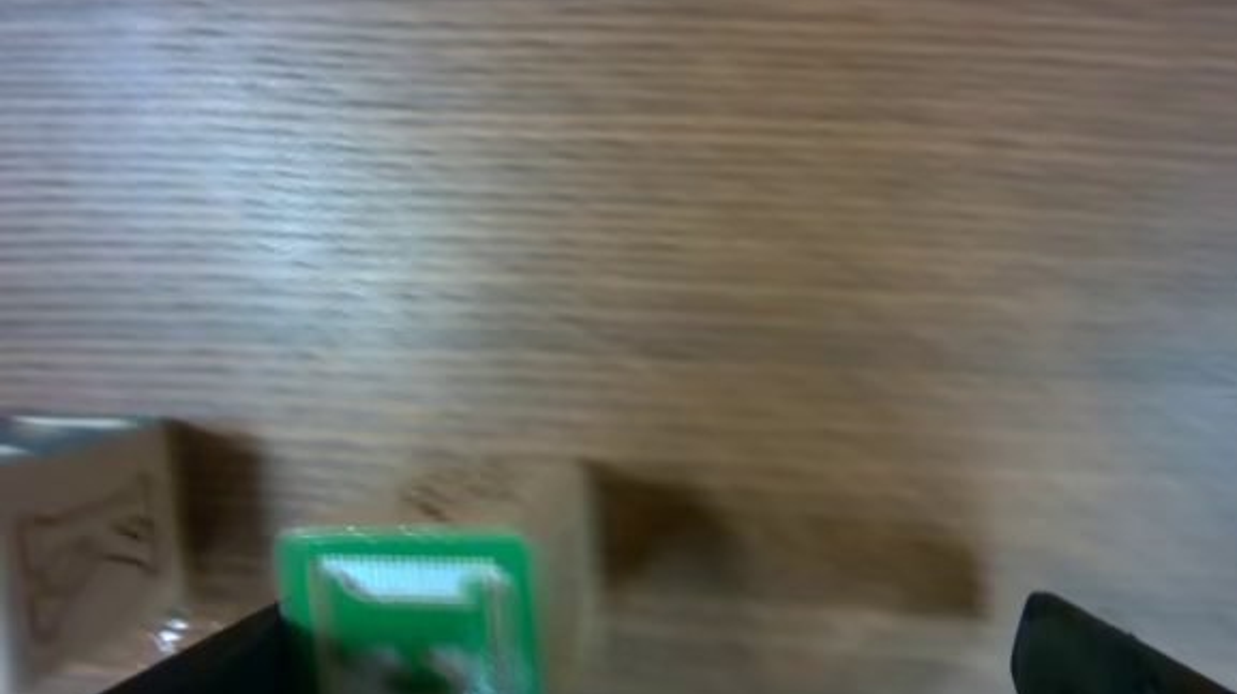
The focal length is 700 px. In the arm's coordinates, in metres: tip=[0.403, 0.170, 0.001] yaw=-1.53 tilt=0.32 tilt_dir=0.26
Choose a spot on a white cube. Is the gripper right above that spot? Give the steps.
White cube: pixel (88, 491)
Where the gripper would land: (684, 589)
Gap right in the picture: about -0.081 m
Gap up in the picture: about 0.017 m
Picture right, in the arm's axes = (cos(yaw), sin(yaw)) = (cos(-1.53), sin(-1.53)) = (0.041, -0.999)
Picture up, in the arm's axes = (-sin(yaw), cos(yaw)) = (0.999, 0.041)
Move = gap right * picture right + gap up * picture up = -0.081 * (0.041, -0.999) + 0.017 * (0.999, 0.041) = (0.014, 0.082) m
Goal = tip + move = (0.403, 0.170) + (0.014, 0.082) = (0.417, 0.252) m
Distance to move = sqrt(0.014^2 + 0.082^2) = 0.083 m
Lined up (within 0.02 m)? 0.083 >= 0.02, so no
